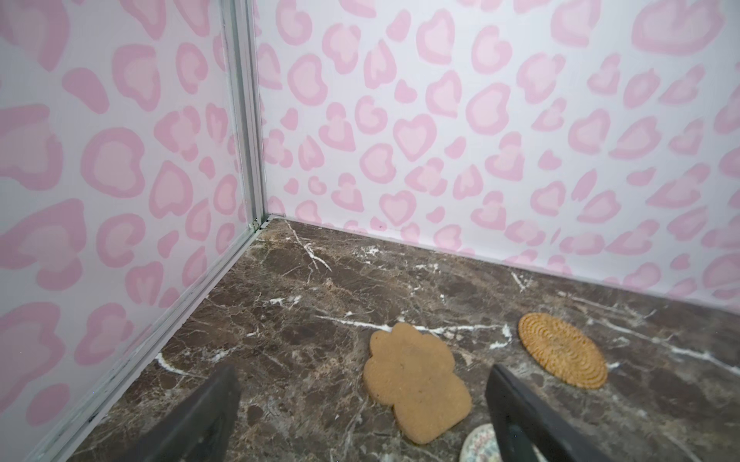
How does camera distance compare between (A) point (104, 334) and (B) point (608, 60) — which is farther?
(B) point (608, 60)

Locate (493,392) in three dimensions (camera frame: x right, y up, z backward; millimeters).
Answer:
(46, -53, -90)

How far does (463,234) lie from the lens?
528 mm

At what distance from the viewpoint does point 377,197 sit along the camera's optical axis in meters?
0.52

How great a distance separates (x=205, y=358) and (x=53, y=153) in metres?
0.23

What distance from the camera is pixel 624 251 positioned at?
0.49 metres

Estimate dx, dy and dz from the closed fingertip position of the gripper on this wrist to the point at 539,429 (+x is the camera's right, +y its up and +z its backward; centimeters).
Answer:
(4.7, 0.2, 2.7)

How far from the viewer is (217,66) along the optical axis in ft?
1.31

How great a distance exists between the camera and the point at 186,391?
0.863 feet

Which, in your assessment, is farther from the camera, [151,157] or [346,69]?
[346,69]

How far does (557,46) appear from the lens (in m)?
0.37

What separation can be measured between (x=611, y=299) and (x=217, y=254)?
712 millimetres

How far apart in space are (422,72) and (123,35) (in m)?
0.37

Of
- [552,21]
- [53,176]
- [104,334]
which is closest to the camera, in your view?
[53,176]

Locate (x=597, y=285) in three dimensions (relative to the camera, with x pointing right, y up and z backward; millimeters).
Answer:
(443, -96, -482)

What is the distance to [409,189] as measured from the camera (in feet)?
1.64

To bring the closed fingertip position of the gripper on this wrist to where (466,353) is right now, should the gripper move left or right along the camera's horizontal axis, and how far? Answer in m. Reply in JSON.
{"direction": "right", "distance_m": 0.138}

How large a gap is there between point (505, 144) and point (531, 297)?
246mm

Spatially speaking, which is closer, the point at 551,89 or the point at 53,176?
the point at 53,176

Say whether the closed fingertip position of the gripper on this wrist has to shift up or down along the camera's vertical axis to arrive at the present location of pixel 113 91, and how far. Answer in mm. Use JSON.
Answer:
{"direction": "up", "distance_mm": 185}

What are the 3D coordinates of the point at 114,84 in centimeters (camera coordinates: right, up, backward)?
(-25.2, 14.0, -26.6)

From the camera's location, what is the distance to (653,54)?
0.35 m

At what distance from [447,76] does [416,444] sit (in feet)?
1.49

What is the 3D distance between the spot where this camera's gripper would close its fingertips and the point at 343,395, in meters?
0.22

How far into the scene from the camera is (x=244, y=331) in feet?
1.06

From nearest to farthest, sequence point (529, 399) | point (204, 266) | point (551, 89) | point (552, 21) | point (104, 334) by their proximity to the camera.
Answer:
point (529, 399) → point (104, 334) → point (552, 21) → point (551, 89) → point (204, 266)

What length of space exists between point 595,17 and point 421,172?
29.4 cm
